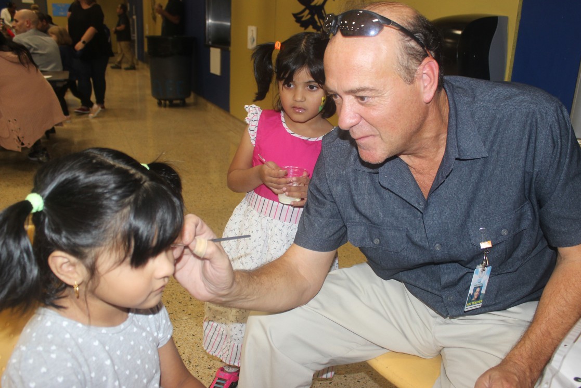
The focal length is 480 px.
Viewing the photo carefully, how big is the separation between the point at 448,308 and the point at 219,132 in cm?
516

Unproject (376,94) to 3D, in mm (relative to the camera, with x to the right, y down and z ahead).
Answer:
(230, -266, 1294)

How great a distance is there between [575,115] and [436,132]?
0.92m

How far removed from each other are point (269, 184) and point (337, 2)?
2.45 meters

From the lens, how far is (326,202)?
5.08 ft

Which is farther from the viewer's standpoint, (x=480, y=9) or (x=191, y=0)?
(x=191, y=0)

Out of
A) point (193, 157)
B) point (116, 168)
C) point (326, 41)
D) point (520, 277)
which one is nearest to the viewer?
point (116, 168)

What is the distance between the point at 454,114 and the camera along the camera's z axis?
4.78 feet

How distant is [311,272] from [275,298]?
165 millimetres

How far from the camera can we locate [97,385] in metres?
1.03

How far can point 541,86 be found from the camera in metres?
2.29

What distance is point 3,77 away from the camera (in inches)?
155

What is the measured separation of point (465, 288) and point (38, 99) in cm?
402

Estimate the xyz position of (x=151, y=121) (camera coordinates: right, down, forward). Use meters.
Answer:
(-1.94, -1.01, 6.70)

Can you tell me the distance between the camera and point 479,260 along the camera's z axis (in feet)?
4.63

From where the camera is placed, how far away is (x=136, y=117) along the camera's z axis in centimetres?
688

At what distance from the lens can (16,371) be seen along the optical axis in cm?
91

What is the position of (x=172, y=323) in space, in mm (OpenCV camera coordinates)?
(-569, 625, 2334)

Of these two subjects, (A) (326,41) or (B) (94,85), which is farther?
(B) (94,85)

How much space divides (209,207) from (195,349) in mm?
1636

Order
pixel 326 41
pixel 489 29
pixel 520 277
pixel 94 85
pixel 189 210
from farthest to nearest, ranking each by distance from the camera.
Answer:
pixel 94 85
pixel 189 210
pixel 489 29
pixel 326 41
pixel 520 277

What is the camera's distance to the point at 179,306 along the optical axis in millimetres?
2481
